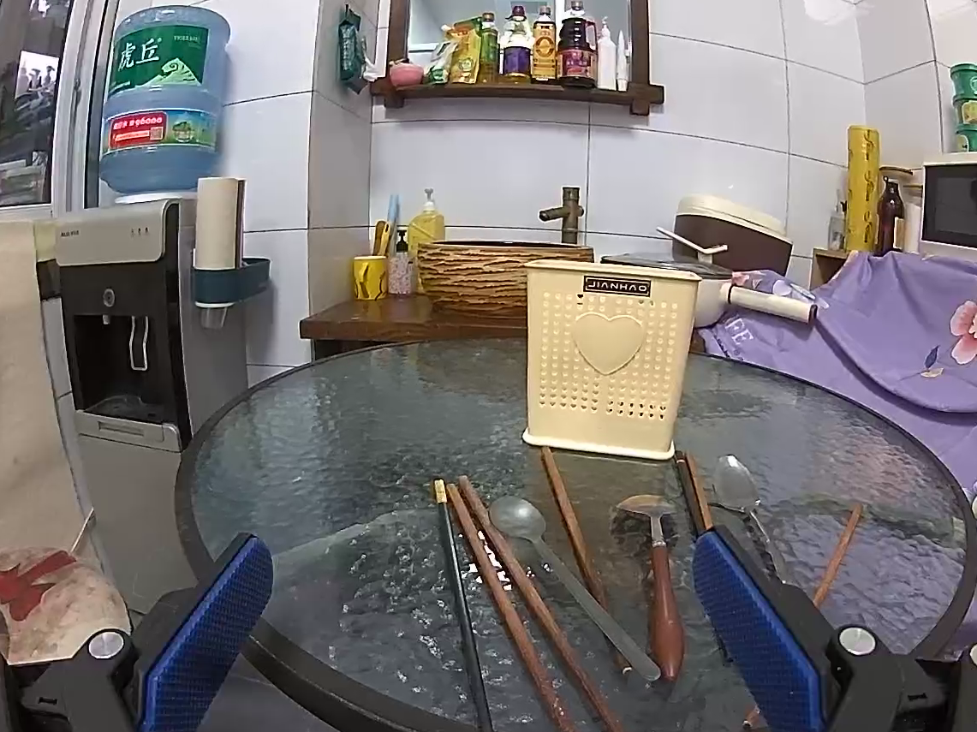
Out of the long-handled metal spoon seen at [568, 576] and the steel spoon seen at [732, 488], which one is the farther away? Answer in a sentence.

Measured from the camera, the farther of the long-handled metal spoon seen at [568, 576] and the steel spoon seen at [732, 488] is the steel spoon.

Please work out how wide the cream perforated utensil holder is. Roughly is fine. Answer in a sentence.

To fit around the cream perforated utensil holder, the fingers should spread 13 cm.

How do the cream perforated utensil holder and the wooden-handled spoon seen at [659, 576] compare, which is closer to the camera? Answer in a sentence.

Of the wooden-handled spoon seen at [659, 576] and the cream perforated utensil holder, the one nearer the lens is the wooden-handled spoon.

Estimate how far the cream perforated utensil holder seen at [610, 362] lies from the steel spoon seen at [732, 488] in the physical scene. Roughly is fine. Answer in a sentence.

The steel spoon seen at [732, 488] and the cream perforated utensil holder are 14 cm apart.

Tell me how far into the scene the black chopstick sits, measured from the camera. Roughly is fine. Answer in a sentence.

The estimated depth of the black chopstick from the camera is 24 cm.

